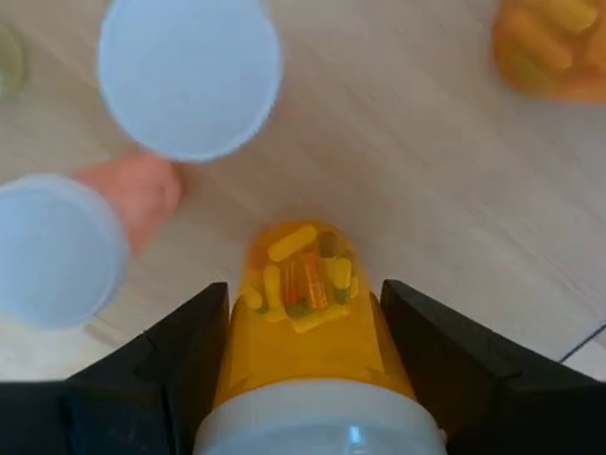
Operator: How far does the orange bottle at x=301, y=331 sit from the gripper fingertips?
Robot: Approximately 1.3 in
